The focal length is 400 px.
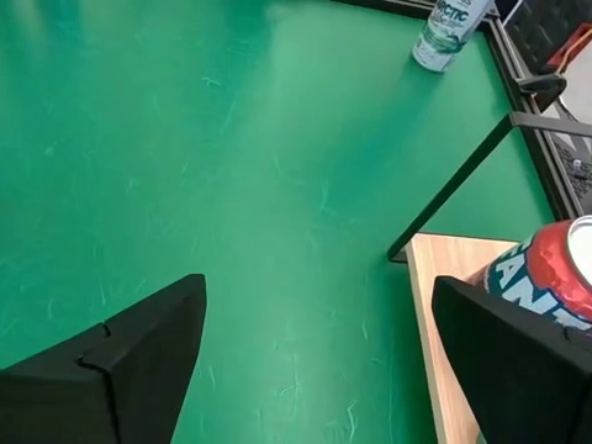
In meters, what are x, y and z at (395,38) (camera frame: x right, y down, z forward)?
(0.142, -0.262, 0.574)

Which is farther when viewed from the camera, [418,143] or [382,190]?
[418,143]

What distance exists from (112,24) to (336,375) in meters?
0.456

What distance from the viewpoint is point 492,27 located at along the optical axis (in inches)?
24.43

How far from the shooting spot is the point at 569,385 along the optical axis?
0.064m

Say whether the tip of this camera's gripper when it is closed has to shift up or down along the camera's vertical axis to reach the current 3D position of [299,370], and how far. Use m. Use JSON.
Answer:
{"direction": "down", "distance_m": 0.098}

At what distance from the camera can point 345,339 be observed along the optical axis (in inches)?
13.17

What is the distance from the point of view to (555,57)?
206.1 cm

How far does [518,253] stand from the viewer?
0.243 m

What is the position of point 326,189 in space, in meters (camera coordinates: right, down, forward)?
(0.030, -0.033, 0.409)

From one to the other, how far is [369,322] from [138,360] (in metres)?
0.301

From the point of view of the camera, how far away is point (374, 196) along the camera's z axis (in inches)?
16.49

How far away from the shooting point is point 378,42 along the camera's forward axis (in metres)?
0.560

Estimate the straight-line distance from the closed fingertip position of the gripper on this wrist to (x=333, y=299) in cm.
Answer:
24.7

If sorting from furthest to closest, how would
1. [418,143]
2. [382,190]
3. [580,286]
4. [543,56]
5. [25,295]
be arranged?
[543,56]
[418,143]
[382,190]
[25,295]
[580,286]

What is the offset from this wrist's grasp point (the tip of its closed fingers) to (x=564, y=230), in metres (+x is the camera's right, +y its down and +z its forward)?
(0.141, -0.015, 0.115)

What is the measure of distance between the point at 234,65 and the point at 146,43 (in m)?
0.105

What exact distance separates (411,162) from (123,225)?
311mm

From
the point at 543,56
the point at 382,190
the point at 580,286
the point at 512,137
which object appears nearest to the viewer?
the point at 580,286

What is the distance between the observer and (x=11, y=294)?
0.291 m

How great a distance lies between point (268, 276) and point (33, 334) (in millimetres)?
182

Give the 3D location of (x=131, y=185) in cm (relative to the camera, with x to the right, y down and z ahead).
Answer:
(-15.1, -3.3, 36.1)

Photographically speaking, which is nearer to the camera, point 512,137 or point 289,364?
point 289,364

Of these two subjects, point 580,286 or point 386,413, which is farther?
point 386,413

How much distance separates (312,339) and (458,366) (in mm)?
242

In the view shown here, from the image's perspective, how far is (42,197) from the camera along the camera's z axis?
33.5cm

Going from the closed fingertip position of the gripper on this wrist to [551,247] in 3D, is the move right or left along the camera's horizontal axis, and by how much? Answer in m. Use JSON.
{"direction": "right", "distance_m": 0.133}
